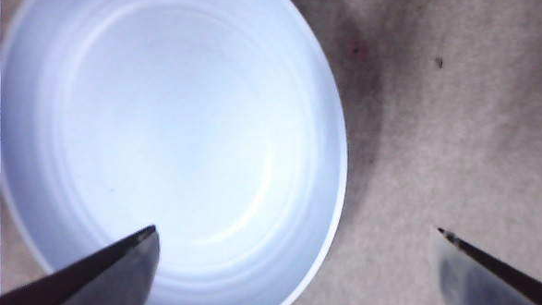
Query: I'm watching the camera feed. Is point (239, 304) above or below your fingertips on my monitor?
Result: Point (239, 304) appears below the fingertips in the picture.
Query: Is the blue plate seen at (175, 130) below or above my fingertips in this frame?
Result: In the frame, the blue plate seen at (175, 130) is above the fingertips.
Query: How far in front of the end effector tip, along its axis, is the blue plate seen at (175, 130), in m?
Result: 0.101 m ahead.
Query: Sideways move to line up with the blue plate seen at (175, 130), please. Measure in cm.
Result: Around 6.9 cm to the left.
